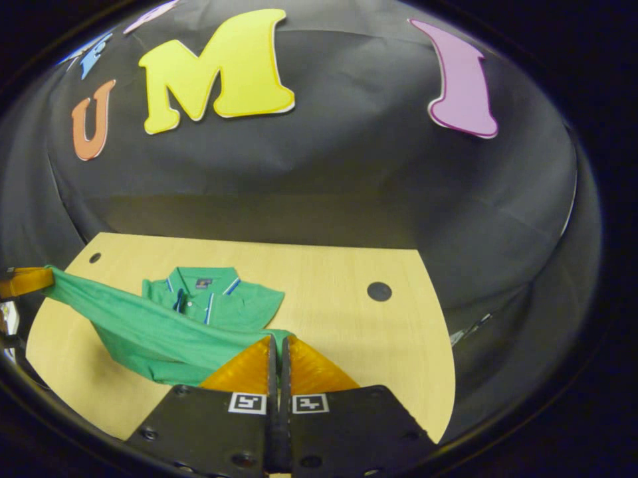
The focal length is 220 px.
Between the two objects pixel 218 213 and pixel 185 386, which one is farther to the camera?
pixel 218 213

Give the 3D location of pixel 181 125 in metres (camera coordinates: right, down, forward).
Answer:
(-0.249, -0.255, 0.289)

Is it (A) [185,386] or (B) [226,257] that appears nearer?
(A) [185,386]

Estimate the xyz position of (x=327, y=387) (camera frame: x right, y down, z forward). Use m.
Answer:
(0.008, 0.077, 0.075)

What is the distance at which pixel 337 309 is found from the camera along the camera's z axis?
14.90 inches

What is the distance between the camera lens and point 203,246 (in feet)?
1.650

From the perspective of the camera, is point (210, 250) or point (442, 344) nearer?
point (442, 344)

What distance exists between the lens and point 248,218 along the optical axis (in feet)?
1.480

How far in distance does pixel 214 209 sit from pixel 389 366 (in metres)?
0.499

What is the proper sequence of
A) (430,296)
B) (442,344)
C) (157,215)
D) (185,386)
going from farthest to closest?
(157,215), (430,296), (442,344), (185,386)

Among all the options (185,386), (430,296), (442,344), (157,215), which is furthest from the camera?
(157,215)

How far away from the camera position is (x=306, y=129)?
29.8 centimetres

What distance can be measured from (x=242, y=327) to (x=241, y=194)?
29.0 cm

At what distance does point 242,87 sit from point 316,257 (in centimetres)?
43.0

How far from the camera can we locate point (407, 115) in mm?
258

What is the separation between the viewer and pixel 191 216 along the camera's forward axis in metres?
0.447

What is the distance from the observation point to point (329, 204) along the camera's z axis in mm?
411

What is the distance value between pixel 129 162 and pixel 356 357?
2.246 ft

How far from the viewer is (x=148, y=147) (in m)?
0.312

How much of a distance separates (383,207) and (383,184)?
0.060 metres

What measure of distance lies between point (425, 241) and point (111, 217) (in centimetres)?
96.1

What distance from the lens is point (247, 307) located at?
36.1 centimetres

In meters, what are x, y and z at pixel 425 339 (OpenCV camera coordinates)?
(0.209, 0.205, 0.318)
